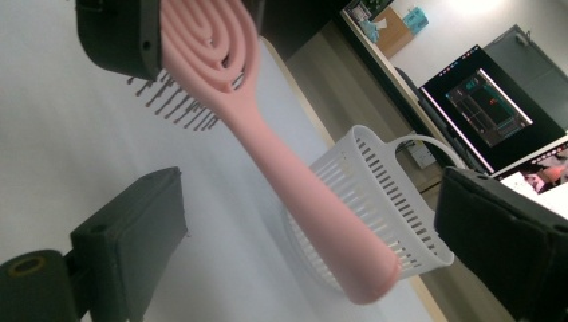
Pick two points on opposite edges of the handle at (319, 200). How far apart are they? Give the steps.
Actual size: about 9.5 cm
Opposite edges: (255, 109), (383, 292)
Size in pixels = sqrt((383 - 255)^2 + (292 - 109)^2) = 223 px
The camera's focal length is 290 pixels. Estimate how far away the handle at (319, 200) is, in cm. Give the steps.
Distance = focal length * actual size / size in pixels = 290 * 9.5 / 223 = 12.4 cm
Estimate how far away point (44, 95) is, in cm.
17.4
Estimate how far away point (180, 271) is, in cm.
17.1
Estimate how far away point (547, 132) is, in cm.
136.8
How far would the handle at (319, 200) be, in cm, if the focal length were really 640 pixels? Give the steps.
Distance = focal length * actual size / size in pixels = 640 * 9.5 / 223 = 27.3 cm
